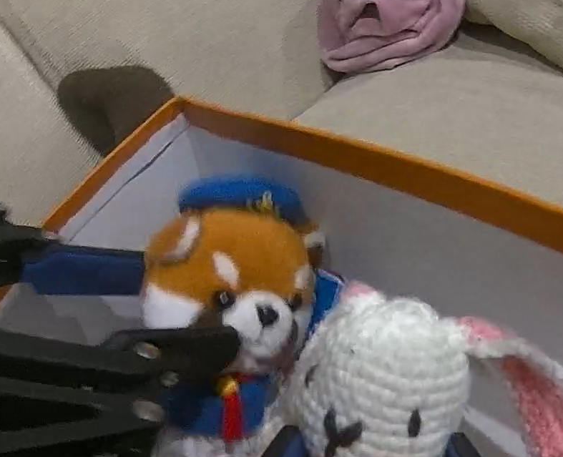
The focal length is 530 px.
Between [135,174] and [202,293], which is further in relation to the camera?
[135,174]

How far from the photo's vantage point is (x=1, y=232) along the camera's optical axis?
0.572 ft

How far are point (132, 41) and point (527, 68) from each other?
0.277 metres

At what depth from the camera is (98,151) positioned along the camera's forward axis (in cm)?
37.8

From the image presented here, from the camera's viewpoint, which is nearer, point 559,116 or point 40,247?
point 40,247

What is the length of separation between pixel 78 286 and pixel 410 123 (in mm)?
232

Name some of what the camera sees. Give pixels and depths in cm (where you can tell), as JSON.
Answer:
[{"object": "white crochet rabbit", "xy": [385, 386]}, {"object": "fox toy", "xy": [235, 293], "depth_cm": 18.1}]

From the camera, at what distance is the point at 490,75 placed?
0.335 m

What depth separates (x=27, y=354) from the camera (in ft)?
0.393

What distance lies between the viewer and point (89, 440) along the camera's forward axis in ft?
0.371

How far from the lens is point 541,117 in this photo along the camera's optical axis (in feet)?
0.954

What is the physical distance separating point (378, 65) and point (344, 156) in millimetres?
261

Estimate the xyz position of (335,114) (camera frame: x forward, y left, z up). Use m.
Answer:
(0.388, -0.037, 0.084)

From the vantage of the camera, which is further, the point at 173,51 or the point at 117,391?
the point at 173,51

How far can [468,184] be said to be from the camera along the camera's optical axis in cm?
13.7

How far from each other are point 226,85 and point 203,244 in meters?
0.255

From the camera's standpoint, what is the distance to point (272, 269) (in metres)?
0.185

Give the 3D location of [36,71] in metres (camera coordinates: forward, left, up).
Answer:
(0.354, 0.181, 0.119)
